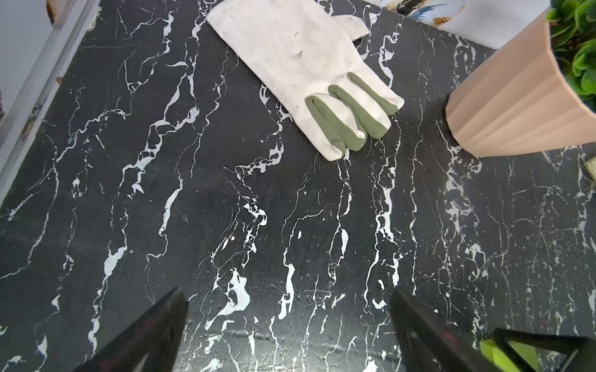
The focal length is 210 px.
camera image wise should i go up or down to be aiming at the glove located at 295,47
up
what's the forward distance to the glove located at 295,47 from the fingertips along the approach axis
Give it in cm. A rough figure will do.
26
